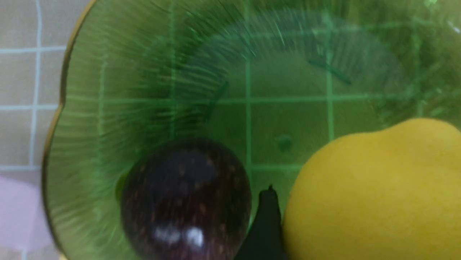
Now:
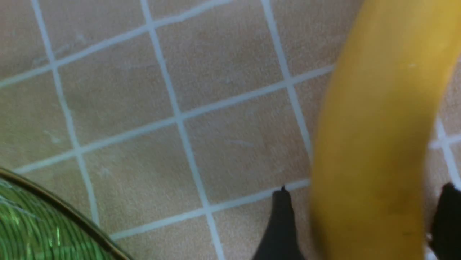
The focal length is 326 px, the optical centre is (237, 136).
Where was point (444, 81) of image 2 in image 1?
out of view
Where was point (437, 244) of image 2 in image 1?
on the gripper
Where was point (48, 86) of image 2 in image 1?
out of view
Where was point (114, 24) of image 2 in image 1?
out of view
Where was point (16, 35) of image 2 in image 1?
out of view
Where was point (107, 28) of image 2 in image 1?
out of view
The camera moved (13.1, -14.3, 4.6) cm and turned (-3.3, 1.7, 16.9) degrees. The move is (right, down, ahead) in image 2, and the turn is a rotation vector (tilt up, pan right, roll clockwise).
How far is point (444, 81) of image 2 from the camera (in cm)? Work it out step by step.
In image 1: out of view, so can't triangulate
Depth: about 10.9 cm
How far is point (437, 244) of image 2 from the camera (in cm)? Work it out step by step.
In image 1: it moves with the camera, so can't triangulate
Depth: about 10.7 cm
